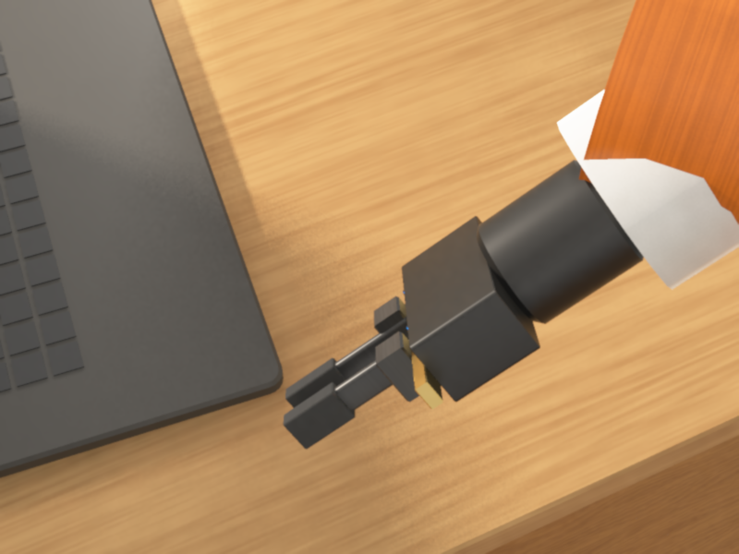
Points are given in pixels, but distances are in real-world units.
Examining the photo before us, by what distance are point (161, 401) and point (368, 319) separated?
0.120m

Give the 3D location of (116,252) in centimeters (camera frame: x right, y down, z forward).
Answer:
(-13.9, -1.3, 68.6)

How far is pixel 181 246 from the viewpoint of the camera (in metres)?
0.688

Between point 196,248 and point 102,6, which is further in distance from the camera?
point 102,6

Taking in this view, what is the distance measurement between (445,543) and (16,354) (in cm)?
24.3

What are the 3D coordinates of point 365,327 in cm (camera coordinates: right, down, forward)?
(-0.2, 2.7, 67.7)

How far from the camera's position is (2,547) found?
611 millimetres

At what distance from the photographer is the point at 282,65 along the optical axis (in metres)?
0.772

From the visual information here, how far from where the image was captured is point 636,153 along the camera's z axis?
47.1 cm

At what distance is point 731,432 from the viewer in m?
0.666

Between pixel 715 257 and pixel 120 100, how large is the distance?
38.8 cm

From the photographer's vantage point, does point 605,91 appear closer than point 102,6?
Yes

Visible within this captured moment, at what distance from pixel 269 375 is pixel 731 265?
26.6 cm

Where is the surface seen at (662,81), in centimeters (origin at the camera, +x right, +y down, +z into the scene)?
(10.7, -7.1, 45.5)

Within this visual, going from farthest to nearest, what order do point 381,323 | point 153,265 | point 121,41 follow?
point 121,41, point 153,265, point 381,323

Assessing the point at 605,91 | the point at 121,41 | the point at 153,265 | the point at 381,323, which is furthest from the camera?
the point at 121,41

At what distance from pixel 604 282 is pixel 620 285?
188mm

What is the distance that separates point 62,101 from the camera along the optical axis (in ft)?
2.428

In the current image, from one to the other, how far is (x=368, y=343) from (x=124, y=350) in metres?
0.165

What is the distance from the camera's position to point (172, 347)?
25.82 inches

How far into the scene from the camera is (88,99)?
0.741 metres

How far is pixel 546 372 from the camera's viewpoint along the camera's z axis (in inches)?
26.15
